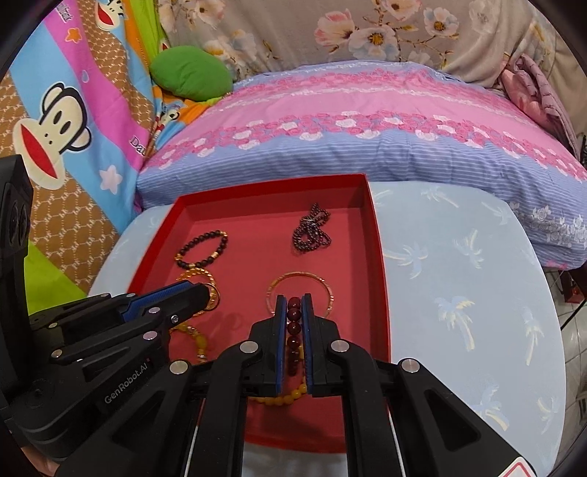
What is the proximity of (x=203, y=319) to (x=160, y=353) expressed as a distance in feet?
0.46

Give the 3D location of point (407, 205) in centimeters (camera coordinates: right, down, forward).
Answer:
(13.5, -5.0, 24.7)

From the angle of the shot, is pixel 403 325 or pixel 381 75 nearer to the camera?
pixel 403 325

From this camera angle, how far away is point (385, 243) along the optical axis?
0.722 ft

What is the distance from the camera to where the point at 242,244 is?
0.26m

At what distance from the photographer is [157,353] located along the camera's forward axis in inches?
2.88

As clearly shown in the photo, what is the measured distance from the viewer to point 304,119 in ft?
1.28

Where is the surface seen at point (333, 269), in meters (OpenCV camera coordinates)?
(0.037, 0.021, 0.215)

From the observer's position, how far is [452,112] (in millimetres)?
359

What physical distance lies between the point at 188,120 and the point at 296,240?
59.0cm

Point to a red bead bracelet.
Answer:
(293, 330)

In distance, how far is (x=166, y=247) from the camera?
9.82 inches

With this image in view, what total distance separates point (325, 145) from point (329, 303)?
23.0cm

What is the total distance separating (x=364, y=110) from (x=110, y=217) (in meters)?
0.55

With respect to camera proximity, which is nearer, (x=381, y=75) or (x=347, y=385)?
(x=347, y=385)

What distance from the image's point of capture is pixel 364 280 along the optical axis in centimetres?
19.9

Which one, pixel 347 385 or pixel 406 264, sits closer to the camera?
pixel 347 385

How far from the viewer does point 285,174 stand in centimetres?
34.0
